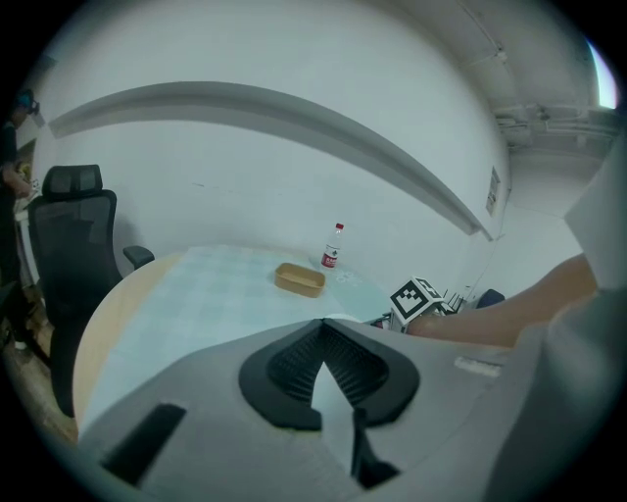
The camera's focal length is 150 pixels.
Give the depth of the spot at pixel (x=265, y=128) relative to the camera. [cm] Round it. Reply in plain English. The spot at pixel (x=265, y=128) appears at a camera distance of 62 centimeters.
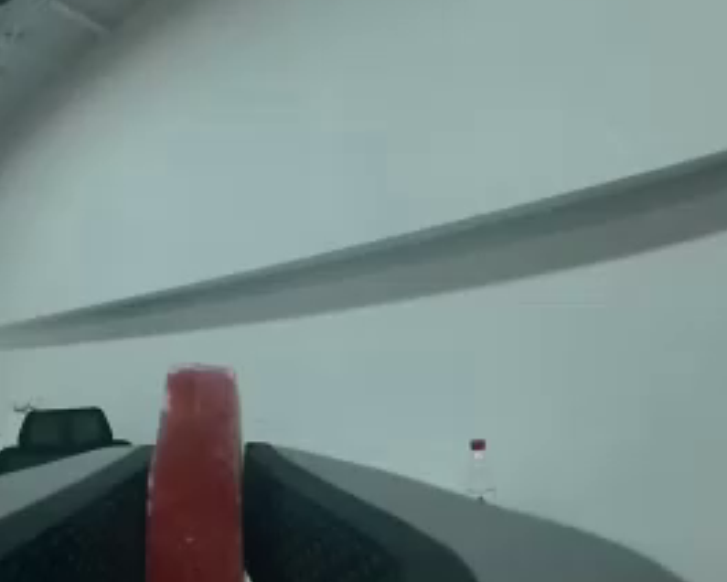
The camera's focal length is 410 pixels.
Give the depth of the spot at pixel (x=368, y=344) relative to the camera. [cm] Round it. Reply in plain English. The spot at pixel (x=368, y=344) appears at a camera distance of 129 centimeters.
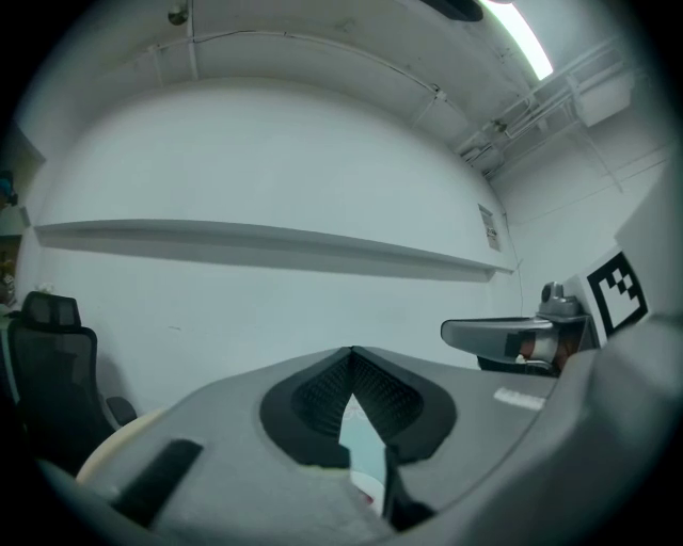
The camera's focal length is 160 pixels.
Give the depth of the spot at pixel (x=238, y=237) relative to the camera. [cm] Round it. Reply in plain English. The spot at pixel (x=238, y=237) appears at a camera distance of 75 centimeters.
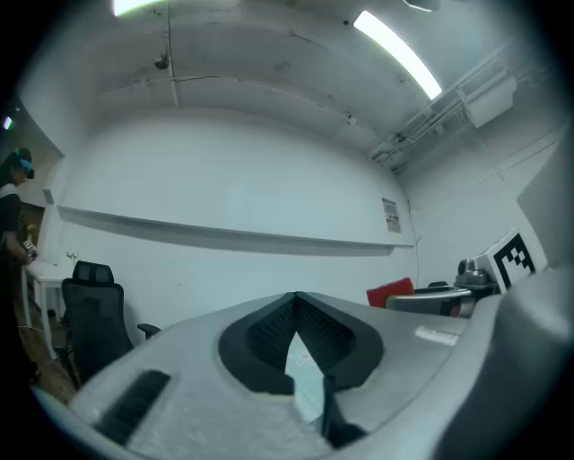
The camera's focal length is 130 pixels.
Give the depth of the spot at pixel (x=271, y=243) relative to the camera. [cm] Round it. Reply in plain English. The spot at pixel (x=271, y=243) appears at a camera distance of 129 centimeters.
